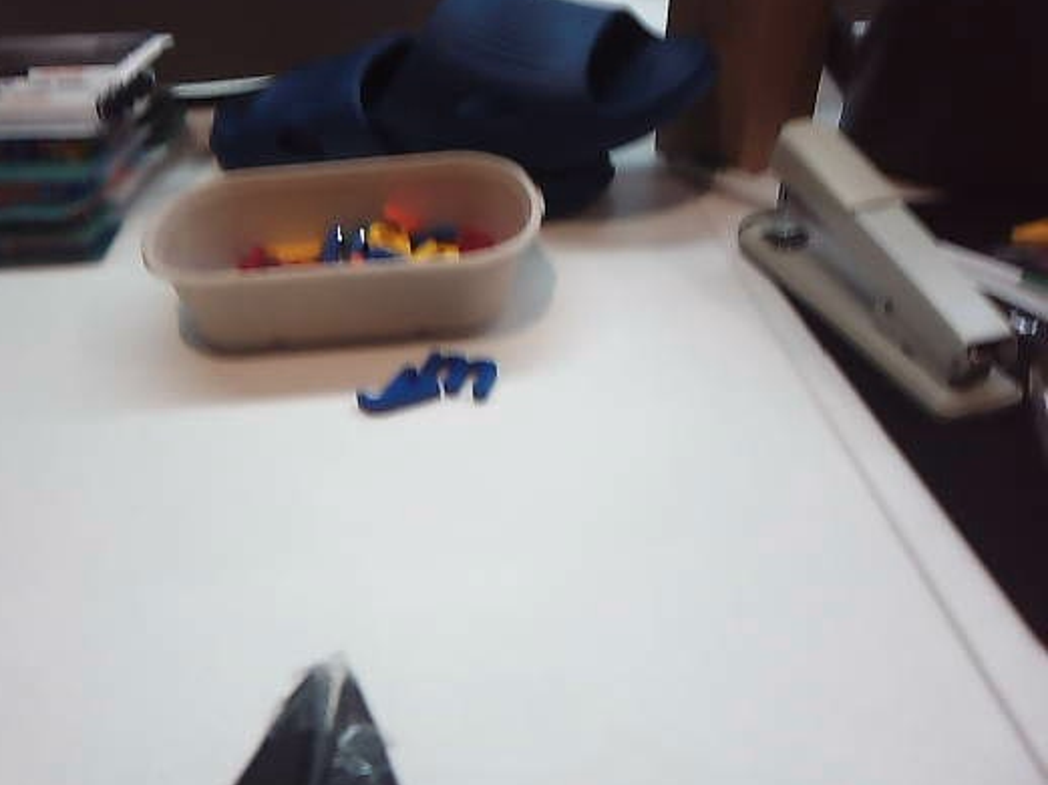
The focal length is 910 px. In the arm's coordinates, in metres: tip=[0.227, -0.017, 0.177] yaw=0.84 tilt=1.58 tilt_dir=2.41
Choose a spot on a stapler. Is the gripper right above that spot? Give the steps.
Stapler: at (839, 242)
Spot straight below the gripper: below the picture
Error right in the picture ≈ 0.183 m
Error up in the picture ≈ 0.317 m
Picture right, in the arm's axes = (cos(yaw), sin(yaw)) = (cos(0.84), sin(0.84)) = (0.667, 0.745)
Picture up, in the arm's axes = (-sin(yaw), cos(yaw)) = (-0.745, 0.667)
Move = error right · picture right + error up · picture up = 0.183 · (0.667, 0.745) + 0.317 · (-0.745, 0.667) = (-0.114, 0.348) m
Target = tip + move = (0.227, -0.017) + (-0.114, 0.348) = (0.113, 0.331) m
Distance to move = √((-0.114)² + 0.348²) = 0.366 m
Lined up (within 0.02 m)? 0.366 ≥ 0.02, so no
